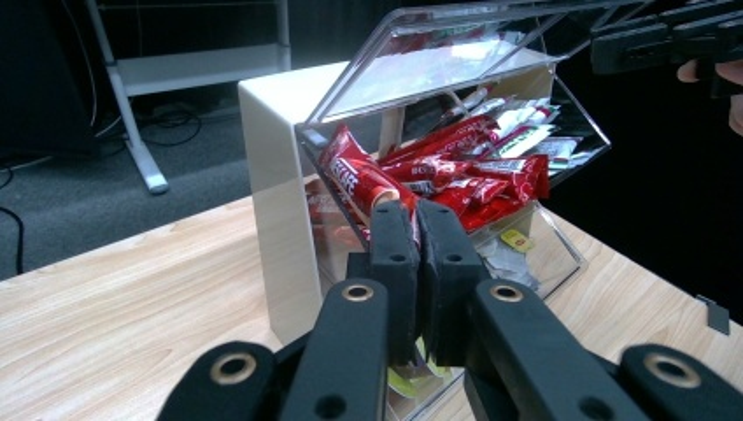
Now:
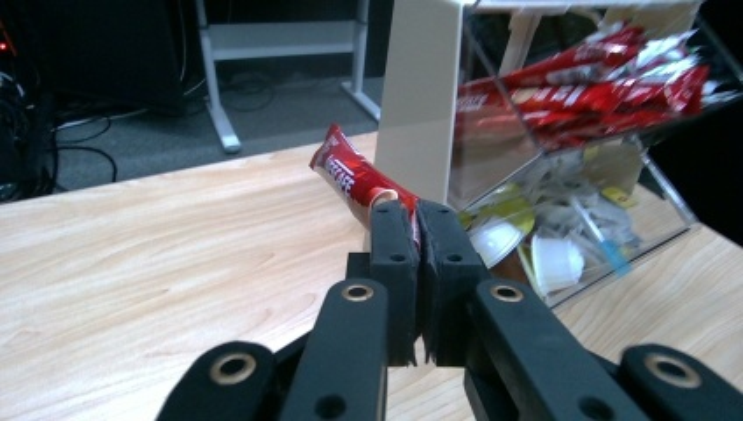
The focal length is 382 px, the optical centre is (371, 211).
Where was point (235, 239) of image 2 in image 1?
[127, 338]
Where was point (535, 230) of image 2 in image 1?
hidden
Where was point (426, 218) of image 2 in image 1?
on the gripper
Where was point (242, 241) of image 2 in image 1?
[136, 339]
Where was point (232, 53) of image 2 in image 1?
[147, 87]
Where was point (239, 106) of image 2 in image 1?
[163, 141]
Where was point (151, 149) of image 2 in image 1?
[65, 200]
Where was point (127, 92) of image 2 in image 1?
[27, 139]
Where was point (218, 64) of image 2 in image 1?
[133, 99]
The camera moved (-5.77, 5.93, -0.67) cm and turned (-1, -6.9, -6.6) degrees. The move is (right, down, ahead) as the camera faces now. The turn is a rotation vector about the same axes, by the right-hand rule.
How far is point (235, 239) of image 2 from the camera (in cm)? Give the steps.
Same point in image 1: (127, 338)
Lens distortion: small
With the camera's turn undone = (127, 338) rotated by (1, 6.9, 6.6) degrees = (177, 298)
Disparity in y = 298 − 239 = 59 px
Pixels from centre = 298 − 211 = 87 px
Depth = (focal length × move down − pixels from centre × move ahead) ÷ disparity = (382 × 5.93 − 87 × (-0.67)) ÷ 59 = (2265.26 − (-58.29)) ÷ 59 = 2323.55 ÷ 59 = 39.4 cm
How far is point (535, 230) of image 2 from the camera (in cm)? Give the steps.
Same point in image 1: hidden, so can't triangulate
Depth by eye ≈ 35.2 cm
